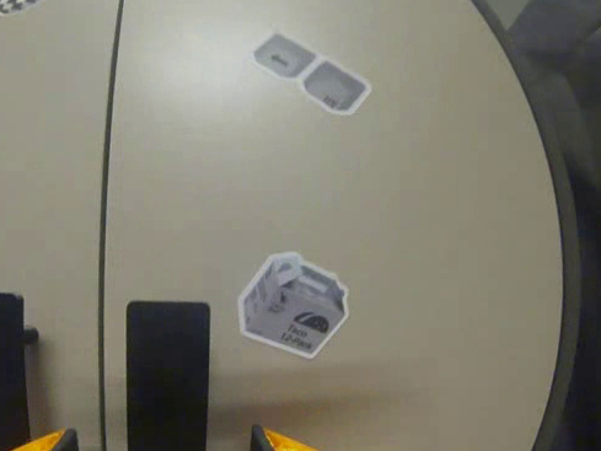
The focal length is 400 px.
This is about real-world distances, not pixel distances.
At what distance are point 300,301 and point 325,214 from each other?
1.75 inches

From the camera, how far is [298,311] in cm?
16.6

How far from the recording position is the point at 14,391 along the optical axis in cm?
10.3

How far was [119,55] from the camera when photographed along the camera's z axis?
0.579 ft

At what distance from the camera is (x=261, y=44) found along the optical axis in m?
0.192

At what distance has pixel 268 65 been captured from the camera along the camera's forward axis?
18.9cm

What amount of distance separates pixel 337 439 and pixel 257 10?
0.255 m

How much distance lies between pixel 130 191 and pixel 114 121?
42mm

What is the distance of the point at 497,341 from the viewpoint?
18.2 centimetres

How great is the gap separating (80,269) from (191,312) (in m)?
0.066

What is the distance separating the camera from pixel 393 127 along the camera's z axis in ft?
0.635

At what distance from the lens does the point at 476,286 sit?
0.185m

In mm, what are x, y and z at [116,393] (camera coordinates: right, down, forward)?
(-76, 83, 142)

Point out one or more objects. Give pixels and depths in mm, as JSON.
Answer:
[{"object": "cabinet", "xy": [239, 172], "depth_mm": 173}]

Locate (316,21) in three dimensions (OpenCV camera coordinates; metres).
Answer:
(0.020, -0.133, 0.203)
